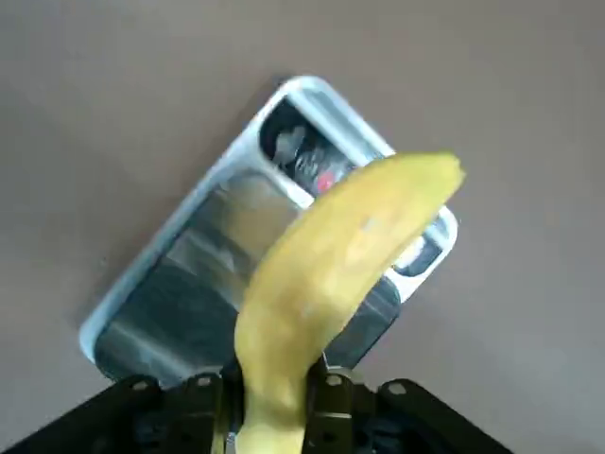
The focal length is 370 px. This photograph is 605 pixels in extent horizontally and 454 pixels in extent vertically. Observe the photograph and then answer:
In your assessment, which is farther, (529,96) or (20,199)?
(529,96)

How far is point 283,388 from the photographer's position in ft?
0.39

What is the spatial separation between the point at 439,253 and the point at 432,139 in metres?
0.07

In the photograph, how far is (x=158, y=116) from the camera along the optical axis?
0.653ft

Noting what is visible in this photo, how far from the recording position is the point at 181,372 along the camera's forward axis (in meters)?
0.21

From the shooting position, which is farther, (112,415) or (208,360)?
(208,360)

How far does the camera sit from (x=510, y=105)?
23.7cm

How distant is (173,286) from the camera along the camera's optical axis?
19.7 cm

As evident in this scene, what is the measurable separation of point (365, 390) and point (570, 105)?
0.826 ft

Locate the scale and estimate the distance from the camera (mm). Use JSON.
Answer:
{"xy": [237, 254], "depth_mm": 199}

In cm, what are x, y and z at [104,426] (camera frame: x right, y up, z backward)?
(-4.9, -4.8, -8.9)

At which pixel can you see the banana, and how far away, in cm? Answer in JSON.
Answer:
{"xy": [326, 274], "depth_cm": 11.4}

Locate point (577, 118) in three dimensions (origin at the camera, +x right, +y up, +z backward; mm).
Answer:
(188, 78, -250)

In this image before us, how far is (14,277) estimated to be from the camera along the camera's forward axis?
0.20 m

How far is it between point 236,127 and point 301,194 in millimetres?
54

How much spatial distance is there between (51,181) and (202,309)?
0.11 metres

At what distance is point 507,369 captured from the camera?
293 mm

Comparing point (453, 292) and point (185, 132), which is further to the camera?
point (453, 292)

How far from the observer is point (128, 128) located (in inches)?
7.78
